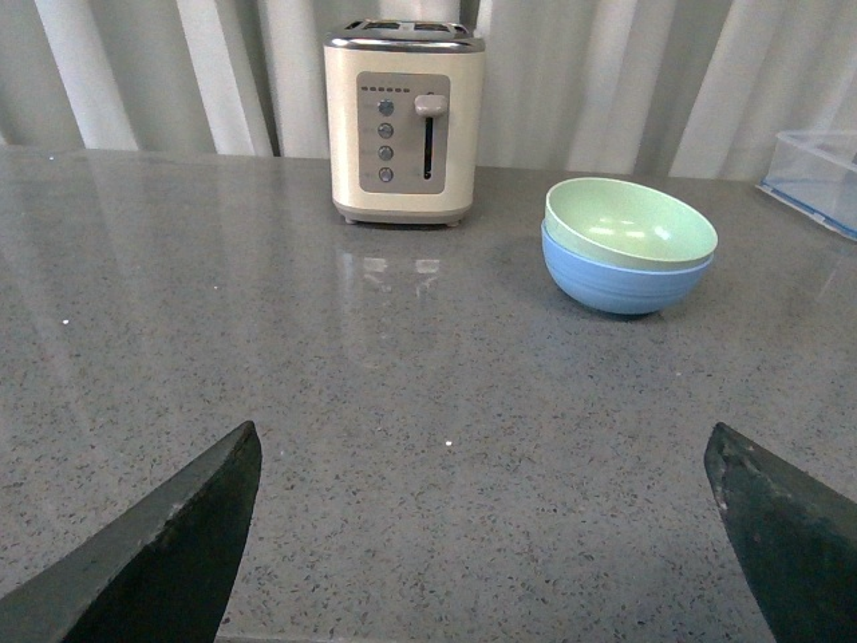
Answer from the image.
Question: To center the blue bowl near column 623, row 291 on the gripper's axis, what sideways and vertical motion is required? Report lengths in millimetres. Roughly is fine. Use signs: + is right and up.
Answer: 136, -104

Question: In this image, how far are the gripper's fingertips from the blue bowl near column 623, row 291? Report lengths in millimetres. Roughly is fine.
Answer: 327

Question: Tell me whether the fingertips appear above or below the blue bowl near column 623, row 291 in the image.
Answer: below

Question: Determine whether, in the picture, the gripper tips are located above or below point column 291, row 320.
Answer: below

